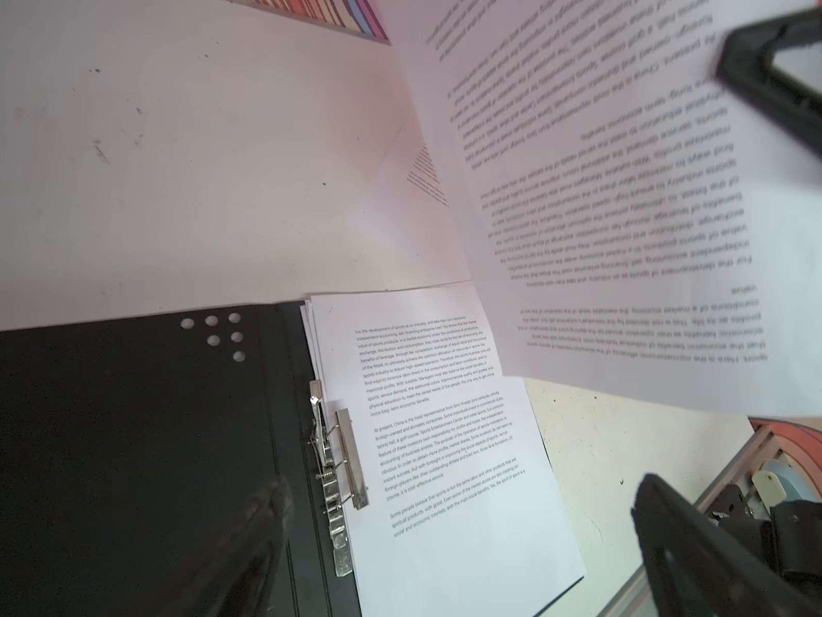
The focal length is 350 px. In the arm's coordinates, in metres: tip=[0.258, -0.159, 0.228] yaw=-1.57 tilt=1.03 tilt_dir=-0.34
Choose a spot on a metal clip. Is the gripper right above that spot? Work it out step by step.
Metal clip: pixel (337, 469)
Where the gripper would land: (317, 500)
Gap right in the image ≈ 0.011 m
Gap up in the image ≈ 0.020 m
Image right, in the arm's axes = (cos(yaw), sin(yaw)) = (cos(-1.57), sin(-1.57)) = (0.001, -1.000)
Image up, in the arm's axes = (-sin(yaw), cos(yaw)) = (1.000, 0.001)
Move = gap right × image right + gap up × image up = 0.011 × (0.001, -1.000) + 0.020 × (1.000, 0.001) = (0.020, -0.011) m
New position = tip + move = (0.258, -0.159) + (0.020, -0.011) = (0.278, -0.170) m
Length of the move = √(0.020² + (-0.011)²) = 0.023 m
Lined up (within 0.02 m)? 0.023 ≥ 0.02, so no
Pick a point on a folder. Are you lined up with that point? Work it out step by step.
Folder: pixel (124, 428)
Where the gripper would land: (317, 500)
Gap right in the image ≈ -0.126 m
Gap up in the image ≈ 0.040 m
Image right, in the arm's axes = (cos(yaw), sin(yaw)) = (cos(-1.57), sin(-1.57)) = (0.001, -1.000)
Image up, in the arm's axes = (-sin(yaw), cos(yaw)) = (1.000, 0.001)
Move = gap right × image right + gap up × image up = -0.126 × (0.001, -1.000) + 0.040 × (1.000, 0.001) = (0.040, 0.126) m
New position = tip + move = (0.258, -0.159) + (0.040, 0.126) = (0.298, -0.033) m
Length of the move = √(0.040² + 0.126²) = 0.132 m
Lined up (within 0.02 m)? 0.132 ≥ 0.02, so no
